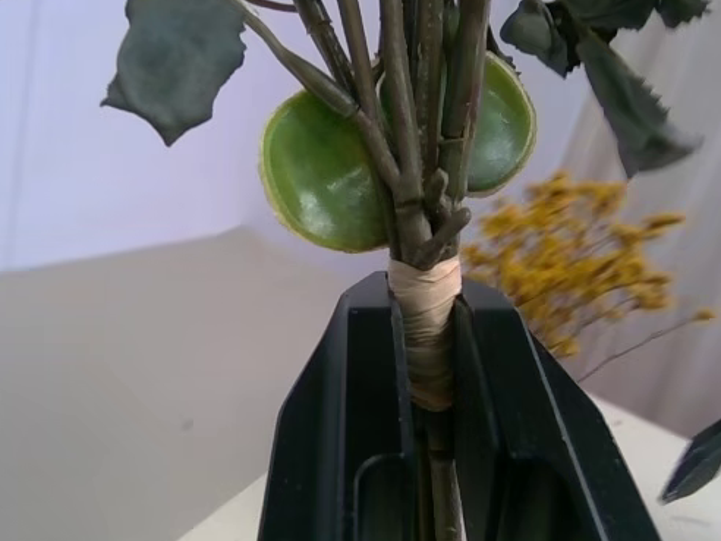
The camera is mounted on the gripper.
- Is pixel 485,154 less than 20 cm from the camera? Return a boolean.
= True
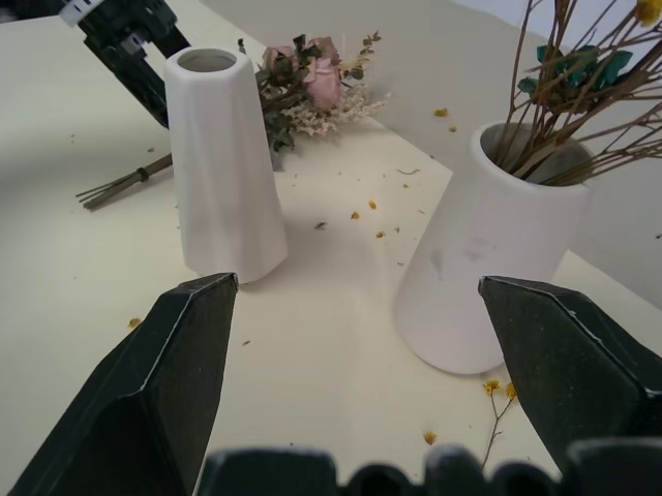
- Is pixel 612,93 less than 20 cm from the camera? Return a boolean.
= True
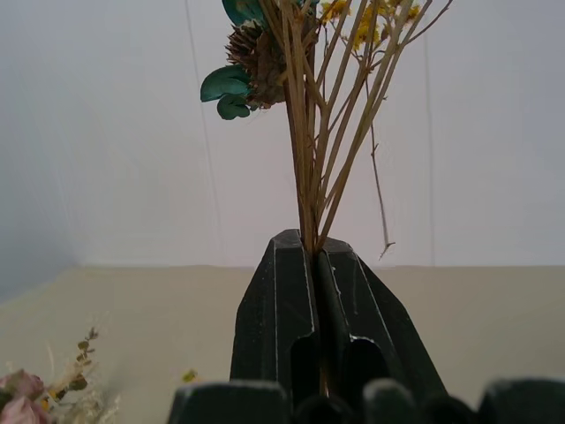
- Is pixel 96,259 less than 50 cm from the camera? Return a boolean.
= False
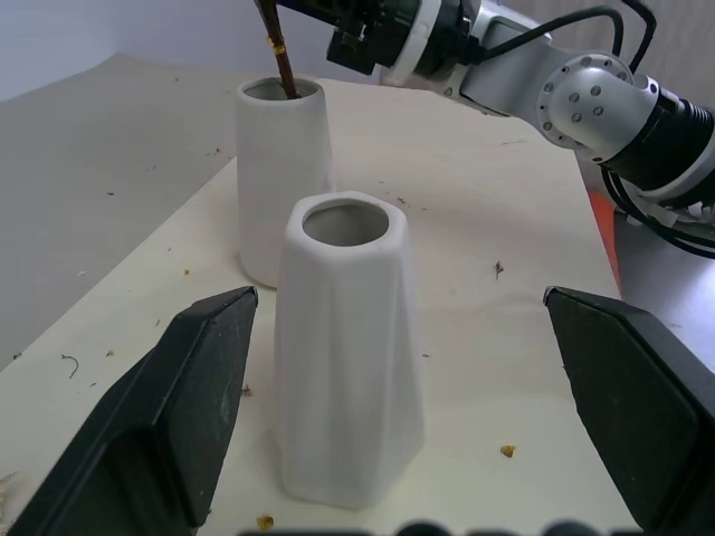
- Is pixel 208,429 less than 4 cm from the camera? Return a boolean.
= False
